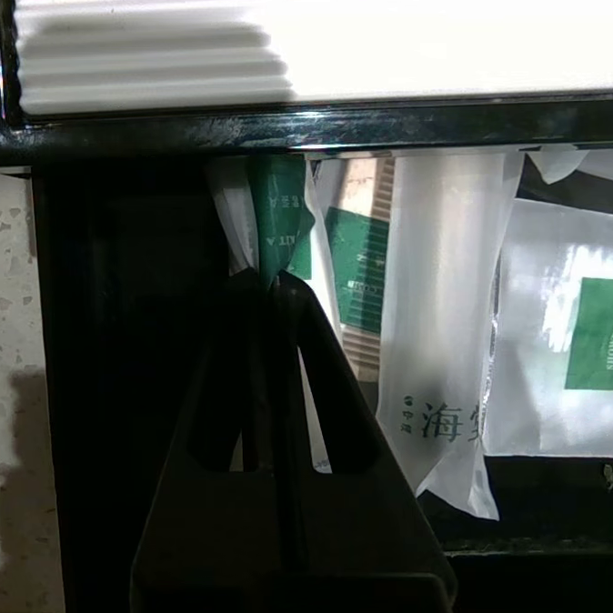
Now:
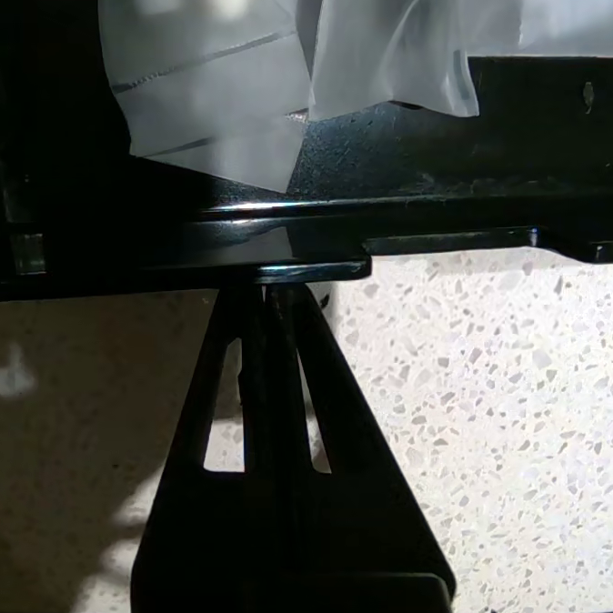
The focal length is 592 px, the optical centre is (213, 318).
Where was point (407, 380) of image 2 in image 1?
out of view
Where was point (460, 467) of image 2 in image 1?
out of view
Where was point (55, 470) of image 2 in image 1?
out of view
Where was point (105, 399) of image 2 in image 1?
out of view
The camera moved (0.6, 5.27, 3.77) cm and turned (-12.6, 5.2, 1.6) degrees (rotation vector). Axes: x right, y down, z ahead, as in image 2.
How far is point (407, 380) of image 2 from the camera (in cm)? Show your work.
Match in image 1: out of view, so can't triangulate
Depth by eye ≈ 18.3 cm
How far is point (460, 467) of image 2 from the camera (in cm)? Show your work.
Match in image 1: out of view, so can't triangulate
Depth by eye ≈ 19.6 cm
